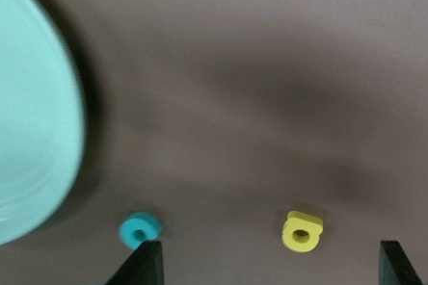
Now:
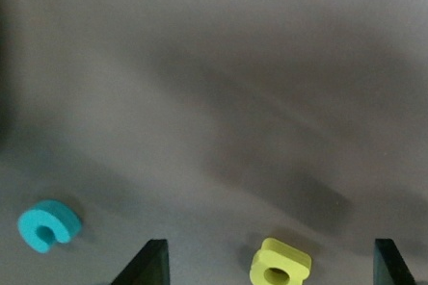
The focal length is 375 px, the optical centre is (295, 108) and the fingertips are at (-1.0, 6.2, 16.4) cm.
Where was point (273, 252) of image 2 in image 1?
[296, 219]
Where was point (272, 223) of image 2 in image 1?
[292, 201]
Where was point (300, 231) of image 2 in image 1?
[313, 202]
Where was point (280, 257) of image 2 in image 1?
[301, 221]
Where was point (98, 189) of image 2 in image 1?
[172, 197]
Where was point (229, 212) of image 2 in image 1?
[262, 197]
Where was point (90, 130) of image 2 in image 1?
[163, 156]
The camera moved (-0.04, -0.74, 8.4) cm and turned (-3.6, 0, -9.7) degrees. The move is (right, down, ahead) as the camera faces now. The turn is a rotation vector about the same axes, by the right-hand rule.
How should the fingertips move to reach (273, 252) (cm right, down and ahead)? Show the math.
In image 1: (296, 219)
Lens distortion: small
Corrected for the turn = (296, 219) rotated by (3.6, 0, 9.7) degrees = (280, 193)
Shift in y = 193 - 252 = -59 px
Pixels from centre = 193 - 108 = 85 px
Depth = (focal length · move down - pixels from centre · move ahead) / shift = (375 · (-0.74) - 85 · 8.4) / (-59) = (-277.5 - 714) / (-59) = -991.5 / (-59) = 16.8 cm
Right of the camera = (x - centre x) · depth / focal length = (273 - 295) · 16.8 / 375 = -1.0 cm
Down from the camera = (y - centre y) · depth / focal length = (252 - 108) · 16.8 / 375 = 6.5 cm
Offset = (right, down, depth) - fingertips = (-1.0, 6.5, 16.8) - (-1.0, 6.2, 16.4) = (0.0, 0.3, 0.4) cm
Is that point where the fingertips would close? yes
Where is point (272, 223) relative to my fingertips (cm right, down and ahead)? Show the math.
In image 1: (292, 201)
Lens distortion: small
Corrected for the turn = (292, 201) rotated by (3.6, 0, 9.7) degrees = (279, 175)
Shift in y = 175 - 223 = -48 px
Pixels from centre = 175 - 108 = 67 px
Depth = (focal length · move down - pixels from centre · move ahead) / shift = (375 · (-0.74) - 67 · 8.4) / (-48) = (-277.5 - 562.8) / (-48) = -840.3 / (-48) = 17.5 cm
Right of the camera = (x - centre x) · depth / focal length = (272 - 295) · 17.5 / 375 = -1.1 cm
Down from the camera = (y - centre y) · depth / focal length = (223 - 108) · 17.5 / 375 = 5.4 cm
Offset = (right, down, depth) - fingertips = (-1.1, 5.4, 17.5) - (-1.0, 6.2, 16.4) = (-0.1, -0.8, 1.1) cm
Is that point where the fingertips would close? maybe
